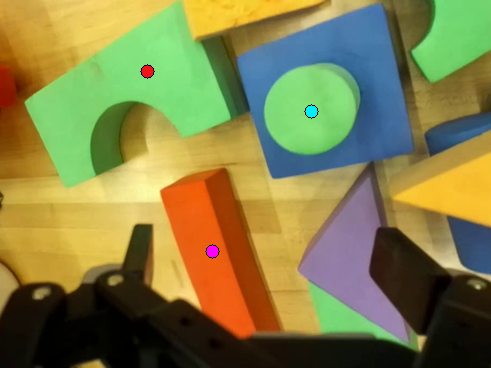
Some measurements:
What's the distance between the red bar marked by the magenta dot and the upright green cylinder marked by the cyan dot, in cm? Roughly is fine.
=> About 13 cm
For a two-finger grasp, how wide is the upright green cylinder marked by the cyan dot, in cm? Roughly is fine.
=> About 4 cm
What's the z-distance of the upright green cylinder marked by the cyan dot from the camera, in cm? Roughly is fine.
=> About 17 cm
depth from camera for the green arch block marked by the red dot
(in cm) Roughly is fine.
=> About 25 cm
